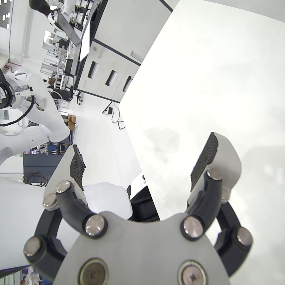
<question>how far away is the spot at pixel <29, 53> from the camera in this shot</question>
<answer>That's 448.4cm.</answer>
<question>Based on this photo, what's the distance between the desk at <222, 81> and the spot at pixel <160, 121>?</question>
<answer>Just about 24.3cm.</answer>
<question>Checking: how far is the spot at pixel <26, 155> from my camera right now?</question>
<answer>354.7cm or so.</answer>
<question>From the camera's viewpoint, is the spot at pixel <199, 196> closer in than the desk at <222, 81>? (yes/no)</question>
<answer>Yes</answer>
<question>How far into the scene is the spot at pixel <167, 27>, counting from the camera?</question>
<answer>51.4cm, roughly.</answer>
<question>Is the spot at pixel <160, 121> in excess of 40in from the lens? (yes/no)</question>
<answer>No</answer>
